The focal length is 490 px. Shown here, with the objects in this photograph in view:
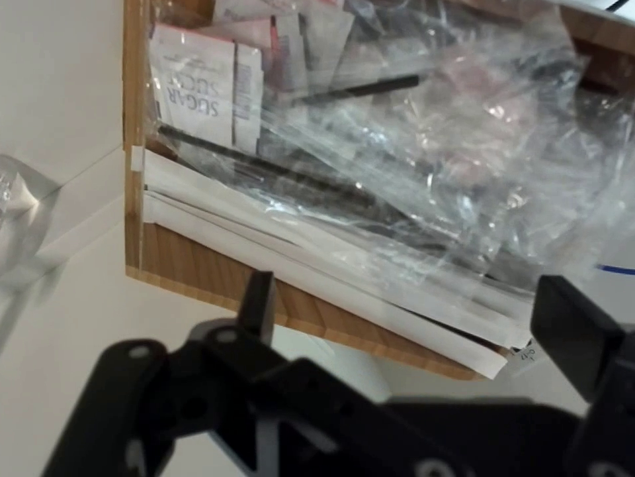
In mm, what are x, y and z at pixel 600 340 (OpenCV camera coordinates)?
(73, 26, 126)

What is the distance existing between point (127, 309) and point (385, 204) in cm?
26.6

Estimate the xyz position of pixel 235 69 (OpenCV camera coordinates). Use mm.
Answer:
(-35, -72, 206)

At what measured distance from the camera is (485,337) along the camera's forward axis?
23.5cm

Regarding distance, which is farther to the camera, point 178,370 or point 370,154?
point 370,154

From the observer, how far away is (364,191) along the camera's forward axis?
0.690ft

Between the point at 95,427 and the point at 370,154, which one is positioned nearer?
the point at 95,427

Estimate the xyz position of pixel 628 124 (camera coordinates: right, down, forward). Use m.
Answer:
(0.105, -0.039, 0.166)

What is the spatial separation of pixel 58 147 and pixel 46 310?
0.180m

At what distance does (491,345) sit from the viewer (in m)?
0.241

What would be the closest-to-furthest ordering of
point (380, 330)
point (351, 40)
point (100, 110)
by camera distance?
1. point (351, 40)
2. point (380, 330)
3. point (100, 110)

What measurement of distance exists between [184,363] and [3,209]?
1.606 ft

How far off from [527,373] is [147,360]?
656 millimetres

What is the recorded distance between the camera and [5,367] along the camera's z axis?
1.398 ft

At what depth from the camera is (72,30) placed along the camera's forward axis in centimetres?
45.6

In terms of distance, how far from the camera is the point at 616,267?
2.229 ft

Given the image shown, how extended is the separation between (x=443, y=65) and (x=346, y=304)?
0.131m

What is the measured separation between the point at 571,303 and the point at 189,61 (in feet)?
0.580

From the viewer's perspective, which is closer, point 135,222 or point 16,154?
point 135,222

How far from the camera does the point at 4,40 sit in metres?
0.444

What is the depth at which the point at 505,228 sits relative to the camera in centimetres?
19.0

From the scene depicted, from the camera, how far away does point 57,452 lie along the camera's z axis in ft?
0.260

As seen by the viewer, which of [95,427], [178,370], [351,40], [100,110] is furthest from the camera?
[100,110]
